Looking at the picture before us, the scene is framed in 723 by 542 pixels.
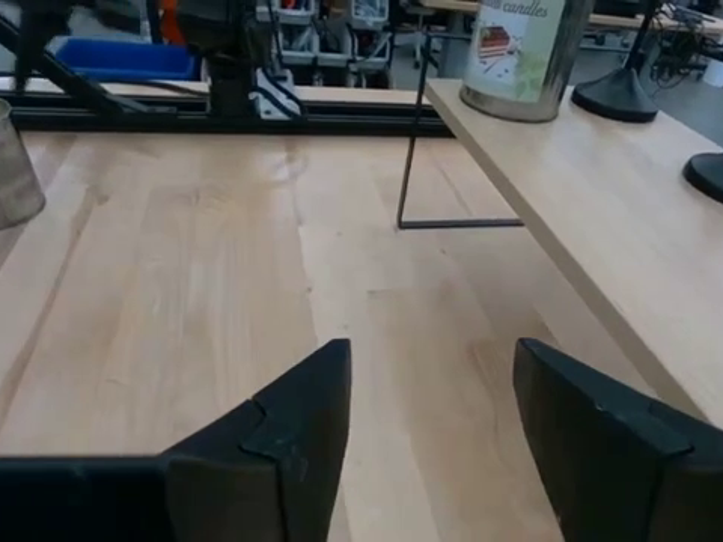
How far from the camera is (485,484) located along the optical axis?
28.6 centimetres

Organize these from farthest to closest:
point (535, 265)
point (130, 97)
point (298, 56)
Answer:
point (298, 56)
point (130, 97)
point (535, 265)

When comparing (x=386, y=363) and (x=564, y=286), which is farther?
(x=564, y=286)

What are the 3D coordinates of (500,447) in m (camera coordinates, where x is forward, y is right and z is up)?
(0.305, 0.089, -0.113)

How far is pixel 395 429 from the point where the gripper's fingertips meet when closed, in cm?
21.8

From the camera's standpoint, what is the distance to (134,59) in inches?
86.40

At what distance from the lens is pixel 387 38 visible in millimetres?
2170

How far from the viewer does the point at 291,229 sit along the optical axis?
47.3 cm

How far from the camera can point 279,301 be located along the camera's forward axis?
1.293 feet

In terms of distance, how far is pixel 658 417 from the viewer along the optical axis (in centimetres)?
6.6

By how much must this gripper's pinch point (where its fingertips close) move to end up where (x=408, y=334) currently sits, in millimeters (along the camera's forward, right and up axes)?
(269, 22, -30)

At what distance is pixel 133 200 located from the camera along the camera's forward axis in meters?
0.489

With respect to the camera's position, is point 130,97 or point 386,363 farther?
point 130,97

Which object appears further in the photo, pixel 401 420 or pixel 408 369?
pixel 408 369

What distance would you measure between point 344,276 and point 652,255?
0.823 feet

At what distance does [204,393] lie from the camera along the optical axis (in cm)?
32.0

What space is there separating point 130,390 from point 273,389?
280mm

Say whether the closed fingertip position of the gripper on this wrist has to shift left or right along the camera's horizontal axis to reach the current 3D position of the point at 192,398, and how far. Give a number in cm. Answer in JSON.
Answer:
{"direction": "left", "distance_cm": 12.4}

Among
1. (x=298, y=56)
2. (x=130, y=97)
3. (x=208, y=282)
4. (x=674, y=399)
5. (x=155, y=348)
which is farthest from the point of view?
(x=298, y=56)

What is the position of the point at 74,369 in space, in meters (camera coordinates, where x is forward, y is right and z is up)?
(0.327, -0.189, -0.065)

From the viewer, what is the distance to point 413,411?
1.055 feet

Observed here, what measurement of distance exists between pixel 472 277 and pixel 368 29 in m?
2.017

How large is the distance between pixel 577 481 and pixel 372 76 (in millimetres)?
2400

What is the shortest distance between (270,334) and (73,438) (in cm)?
13.6

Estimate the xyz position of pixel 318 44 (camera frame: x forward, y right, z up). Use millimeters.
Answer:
(2145, -185, 993)

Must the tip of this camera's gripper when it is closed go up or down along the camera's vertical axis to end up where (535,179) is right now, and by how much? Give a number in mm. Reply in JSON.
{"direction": "up", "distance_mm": 72}

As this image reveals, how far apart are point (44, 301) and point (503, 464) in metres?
0.347
